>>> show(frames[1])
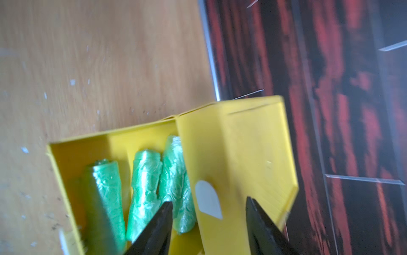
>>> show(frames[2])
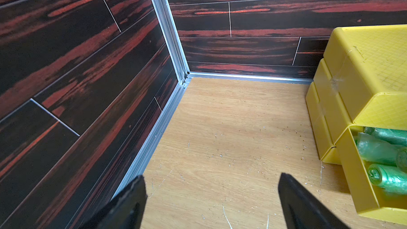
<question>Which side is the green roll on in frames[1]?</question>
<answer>left</answer>
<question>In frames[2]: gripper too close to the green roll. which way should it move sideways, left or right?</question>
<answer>left</answer>
